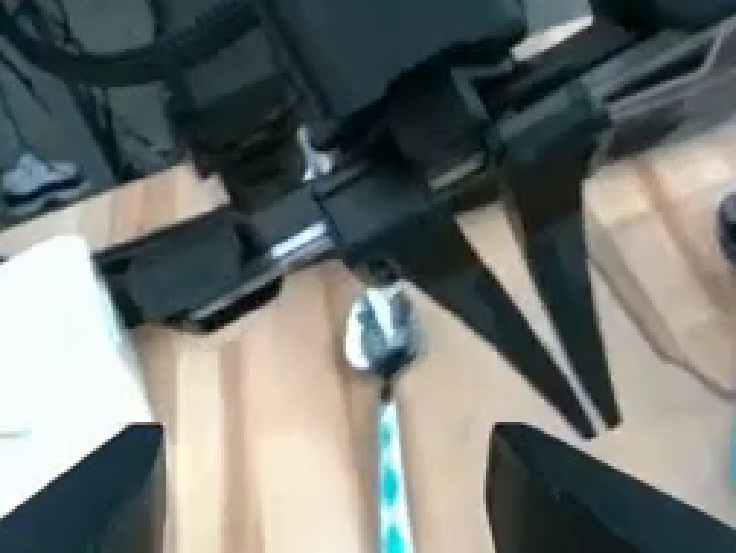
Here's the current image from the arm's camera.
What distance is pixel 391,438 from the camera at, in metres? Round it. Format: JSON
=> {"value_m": 0.47}
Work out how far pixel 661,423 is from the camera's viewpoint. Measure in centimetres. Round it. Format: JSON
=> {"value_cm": 44}
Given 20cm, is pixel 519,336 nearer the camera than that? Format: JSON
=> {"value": false}
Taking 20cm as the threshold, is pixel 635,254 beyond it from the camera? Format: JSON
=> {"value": true}
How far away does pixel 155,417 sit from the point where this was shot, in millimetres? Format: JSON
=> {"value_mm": 543}
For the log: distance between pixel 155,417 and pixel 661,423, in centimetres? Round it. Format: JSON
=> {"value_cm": 28}
